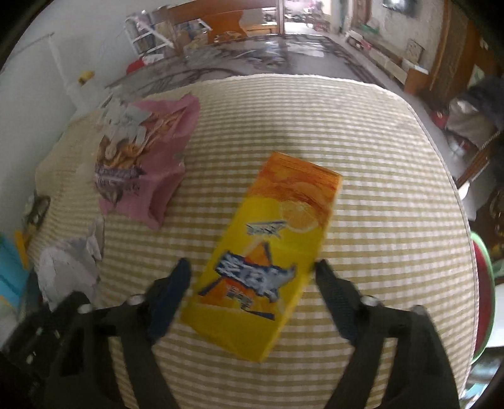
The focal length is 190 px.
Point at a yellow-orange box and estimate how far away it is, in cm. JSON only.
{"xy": [271, 249], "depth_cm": 11.2}
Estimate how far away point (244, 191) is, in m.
0.17
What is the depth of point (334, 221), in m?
0.15
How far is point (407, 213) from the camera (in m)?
0.14
